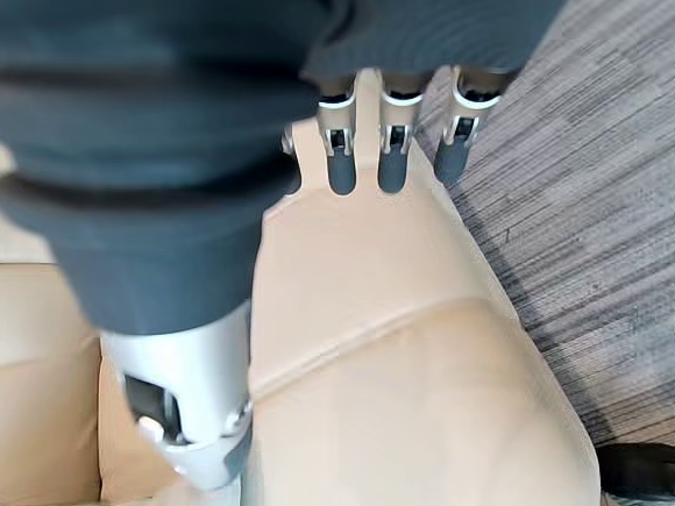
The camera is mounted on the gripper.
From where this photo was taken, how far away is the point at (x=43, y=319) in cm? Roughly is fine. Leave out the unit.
59
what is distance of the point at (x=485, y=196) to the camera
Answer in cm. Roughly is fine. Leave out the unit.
70
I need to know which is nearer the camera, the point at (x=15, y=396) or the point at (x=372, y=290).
point at (x=372, y=290)
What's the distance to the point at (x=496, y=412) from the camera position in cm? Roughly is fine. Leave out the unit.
27
